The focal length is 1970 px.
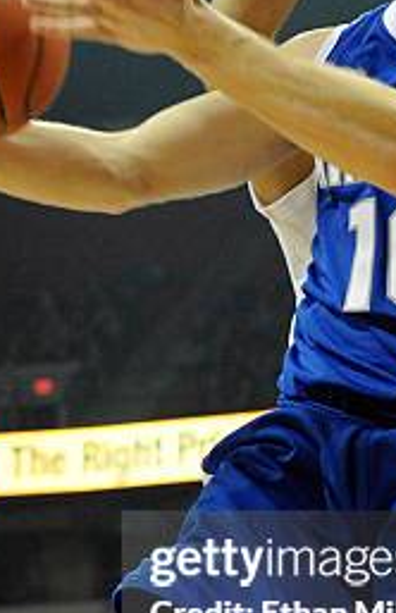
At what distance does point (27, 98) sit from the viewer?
3.13 meters

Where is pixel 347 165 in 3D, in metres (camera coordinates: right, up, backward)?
(0.21, 0.20, -2.78)

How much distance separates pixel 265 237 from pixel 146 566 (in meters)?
18.7

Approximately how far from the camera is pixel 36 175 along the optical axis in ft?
11.1

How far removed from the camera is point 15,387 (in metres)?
20.9

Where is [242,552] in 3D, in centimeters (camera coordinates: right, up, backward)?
(7, -38, -302)

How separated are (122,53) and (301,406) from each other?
64.2 feet

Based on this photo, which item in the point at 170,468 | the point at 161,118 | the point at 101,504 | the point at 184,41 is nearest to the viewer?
the point at 184,41

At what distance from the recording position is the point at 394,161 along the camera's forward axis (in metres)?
2.77

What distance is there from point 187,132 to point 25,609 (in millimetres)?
17392

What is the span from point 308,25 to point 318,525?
753 inches

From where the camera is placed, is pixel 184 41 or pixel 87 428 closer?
pixel 184 41

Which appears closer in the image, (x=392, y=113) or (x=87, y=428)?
(x=392, y=113)

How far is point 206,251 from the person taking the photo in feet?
72.5

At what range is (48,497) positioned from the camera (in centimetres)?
2061

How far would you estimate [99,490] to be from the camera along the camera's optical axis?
18145mm

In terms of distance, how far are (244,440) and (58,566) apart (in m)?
17.9

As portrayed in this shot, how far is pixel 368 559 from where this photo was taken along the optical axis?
3037 mm

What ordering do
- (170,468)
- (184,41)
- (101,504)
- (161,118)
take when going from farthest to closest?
1. (101,504)
2. (170,468)
3. (161,118)
4. (184,41)

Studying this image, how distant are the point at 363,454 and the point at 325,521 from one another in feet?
0.40

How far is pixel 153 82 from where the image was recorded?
22.3 meters

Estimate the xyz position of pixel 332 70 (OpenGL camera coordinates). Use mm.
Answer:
(191, 335, -2803)

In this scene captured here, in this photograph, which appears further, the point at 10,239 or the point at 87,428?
the point at 10,239
